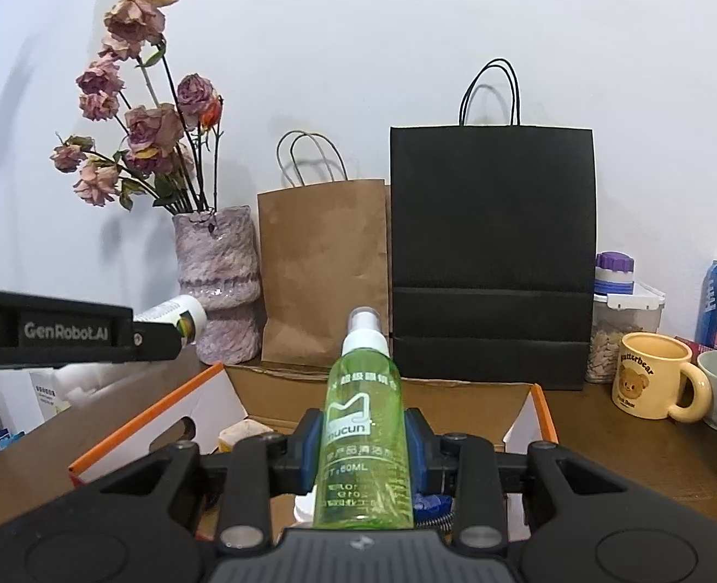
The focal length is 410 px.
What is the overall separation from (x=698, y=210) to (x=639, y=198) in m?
0.116

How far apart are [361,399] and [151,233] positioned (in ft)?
2.464

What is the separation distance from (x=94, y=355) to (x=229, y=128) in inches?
24.79

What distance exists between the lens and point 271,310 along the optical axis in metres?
0.632

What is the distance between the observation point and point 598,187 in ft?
1.670

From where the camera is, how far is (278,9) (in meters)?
0.567

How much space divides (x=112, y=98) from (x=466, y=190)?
1.831 ft

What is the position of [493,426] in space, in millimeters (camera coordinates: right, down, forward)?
(129, 127, 357)

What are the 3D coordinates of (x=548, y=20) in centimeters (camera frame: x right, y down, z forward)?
(28.3, -41.8, 46.5)

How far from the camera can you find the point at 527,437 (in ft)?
0.978

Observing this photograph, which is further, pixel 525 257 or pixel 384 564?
pixel 525 257

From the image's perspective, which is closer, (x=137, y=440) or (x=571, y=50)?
(x=137, y=440)

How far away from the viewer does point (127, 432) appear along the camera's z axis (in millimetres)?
283

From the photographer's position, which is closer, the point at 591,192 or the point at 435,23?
the point at 591,192

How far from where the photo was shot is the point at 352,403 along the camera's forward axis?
0.126m

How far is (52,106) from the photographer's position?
0.750 metres

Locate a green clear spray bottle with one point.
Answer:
(365, 419)

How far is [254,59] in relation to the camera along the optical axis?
59.9 cm
